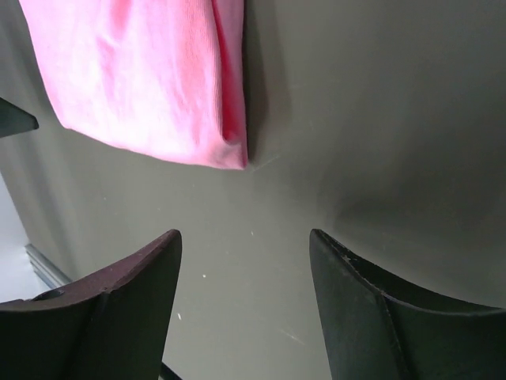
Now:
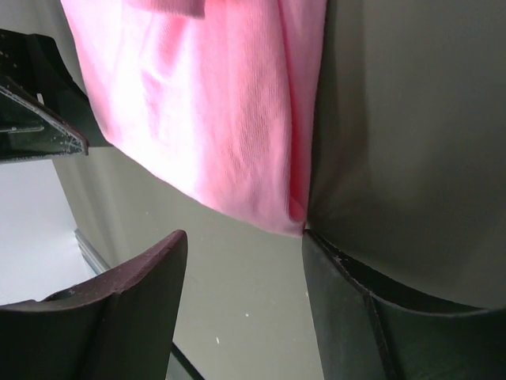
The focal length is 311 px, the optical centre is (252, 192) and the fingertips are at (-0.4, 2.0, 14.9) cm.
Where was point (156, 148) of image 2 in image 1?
[112, 111]
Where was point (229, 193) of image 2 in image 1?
[176, 131]
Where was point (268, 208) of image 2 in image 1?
[207, 136]
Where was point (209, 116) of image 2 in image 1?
[155, 63]
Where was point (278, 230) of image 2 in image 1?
[219, 163]
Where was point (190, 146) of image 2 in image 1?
[142, 96]
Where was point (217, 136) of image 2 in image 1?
[162, 78]
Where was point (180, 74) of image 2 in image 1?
[130, 36]
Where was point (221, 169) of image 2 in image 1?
[168, 109]
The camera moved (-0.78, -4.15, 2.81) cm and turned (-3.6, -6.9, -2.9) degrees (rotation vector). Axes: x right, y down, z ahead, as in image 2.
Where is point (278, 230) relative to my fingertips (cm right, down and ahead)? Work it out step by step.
Same point in image 1: (219, 163)
Lens distortion: small
With the camera's turn undone = (219, 163) rotated by (3.6, 6.9, 2.9) degrees = (258, 143)
Shift in y = 143 − 230 = -87 px
Pixels from centre = 143 − 192 = -49 px
Depth = (focal length × move down − pixels from centre × move ahead) ÷ shift = (311 × (-4.15) − (-49) × 2.81) ÷ (-87) = (-1290.65 − (-137.69)) ÷ (-87) = -1152.96 ÷ (-87) = 13.3 cm
Right of the camera = (x − centre x) × depth ÷ focal length = (278 − 252) × 13.3 ÷ 311 = 1.1 cm
Down from the camera = (y − centre y) × depth ÷ focal length = (230 − 192) × 13.3 ÷ 311 = 1.6 cm
From the fingertips = (right, down, depth) − fingertips = (1.1, 1.6, 13.3) − (-0.4, 2.0, 14.9) = (1.5, -0.4, -1.6) cm
Between the fingers? maybe
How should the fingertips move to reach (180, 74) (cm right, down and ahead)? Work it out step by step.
Same point in image 1: (130, 36)
Lens distortion: small
With the camera's turn undone = (130, 36) rotated by (3.6, 6.9, 2.9) degrees = (176, 12)
Shift in y = 12 − 74 = -62 px
Pixels from centre = 12 − 192 = -180 px
Depth = (focal length × move down − pixels from centre × move ahead) ÷ shift = (311 × (-4.15) − (-180) × 2.81) ÷ (-62) = (-1290.65 − (-505.8)) ÷ (-62) = -784.85 ÷ (-62) = 12.7 cm
Right of the camera = (x − centre x) × depth ÷ focal length = (180 − 252) × 12.7 ÷ 311 = -2.9 cm
Down from the camera = (y − centre y) × depth ÷ focal length = (74 − 192) × 12.7 ÷ 311 = -4.8 cm
From the fingertips = (right, down, depth) − fingertips = (-2.9, -4.8, 12.7) − (-0.4, 2.0, 14.9) = (-2.5, -6.8, -2.2) cm
Between the fingers? no
